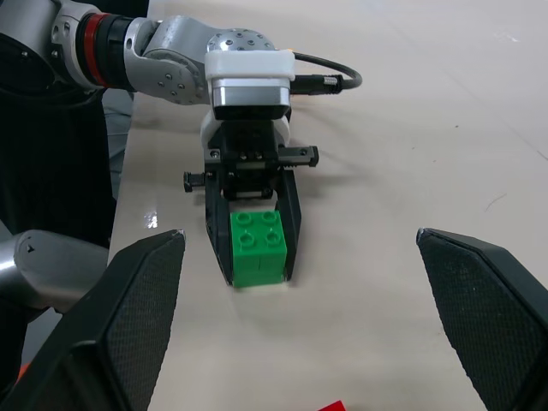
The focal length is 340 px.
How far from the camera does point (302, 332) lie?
0.621 feet

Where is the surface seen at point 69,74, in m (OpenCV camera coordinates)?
(-0.155, -0.101, 0.263)

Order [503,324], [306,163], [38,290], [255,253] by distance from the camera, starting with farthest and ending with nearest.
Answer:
[38,290] > [306,163] > [255,253] > [503,324]

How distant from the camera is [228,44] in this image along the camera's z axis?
0.707 ft

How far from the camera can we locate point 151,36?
0.251 metres

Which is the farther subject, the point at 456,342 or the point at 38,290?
the point at 38,290

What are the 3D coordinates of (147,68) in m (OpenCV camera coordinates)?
(-0.088, -0.098, 0.245)

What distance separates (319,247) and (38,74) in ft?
0.825

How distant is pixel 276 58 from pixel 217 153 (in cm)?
7.3

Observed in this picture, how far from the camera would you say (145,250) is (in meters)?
0.077

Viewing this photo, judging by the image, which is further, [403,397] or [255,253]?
[255,253]

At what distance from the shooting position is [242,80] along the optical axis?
19.0 cm

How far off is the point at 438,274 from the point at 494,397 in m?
0.030

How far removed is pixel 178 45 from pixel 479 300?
0.237 metres

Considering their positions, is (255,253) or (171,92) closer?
(255,253)

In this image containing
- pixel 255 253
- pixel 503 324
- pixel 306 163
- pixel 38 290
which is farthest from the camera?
pixel 38 290

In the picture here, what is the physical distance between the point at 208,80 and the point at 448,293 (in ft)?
0.532

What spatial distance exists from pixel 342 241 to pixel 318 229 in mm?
18

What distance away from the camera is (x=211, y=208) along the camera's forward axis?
0.704 feet

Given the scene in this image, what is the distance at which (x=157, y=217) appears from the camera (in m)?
0.248

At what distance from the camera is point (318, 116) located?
33.9 centimetres

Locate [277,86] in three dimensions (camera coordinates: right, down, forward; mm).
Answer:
(5, -67, 193)

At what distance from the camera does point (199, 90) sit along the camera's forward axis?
0.248m
